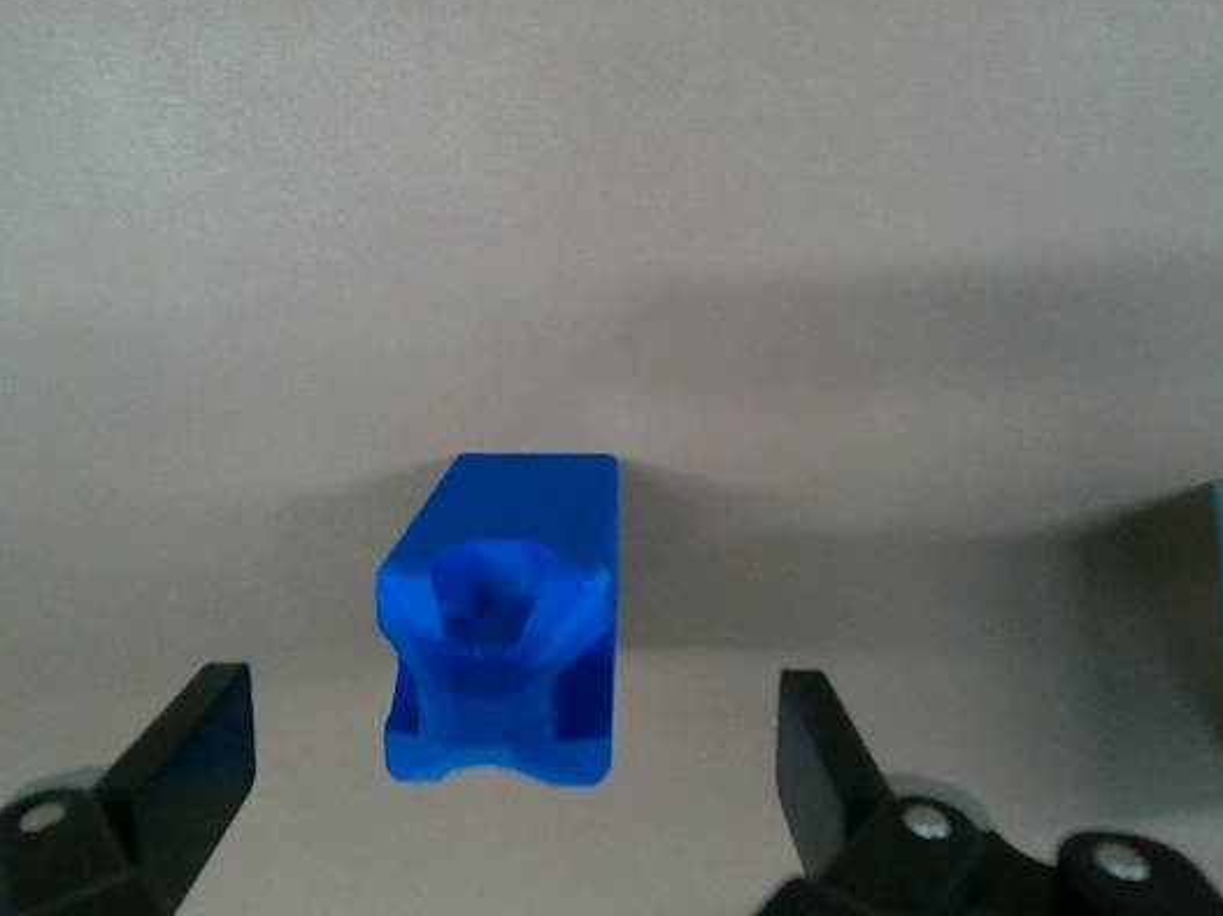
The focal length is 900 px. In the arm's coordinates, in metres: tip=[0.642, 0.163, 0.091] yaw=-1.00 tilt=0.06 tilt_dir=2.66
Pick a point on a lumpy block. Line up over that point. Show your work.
Lumpy block: at (503, 628)
Spot straight below the gripper: (537, 638)
Gap right in the image ~ -0.007 m
Gap up in the image ~ 0.000 m
Image right, in the arm's axes = (cos(yaw), sin(yaw)) = (cos(-1.00), sin(-1.00)) = (0.540, -0.841)
Image up, in the arm's axes = (-sin(yaw), cos(yaw)) = (0.841, 0.540)
Move = gap right * image right + gap up * image up = -0.007 * (0.540, -0.841) + 0.000 * (0.841, 0.540) = (-0.004, 0.006) m
New position = tip + move = (0.642, 0.163) + (-0.004, 0.006) = (0.638, 0.169) m
Distance to move = sqrt((-0.004)**2 + 0.006**2) = 0.007 m
Lined up before moving (within 0.02 m)? 0.007 < 0.02, so yes
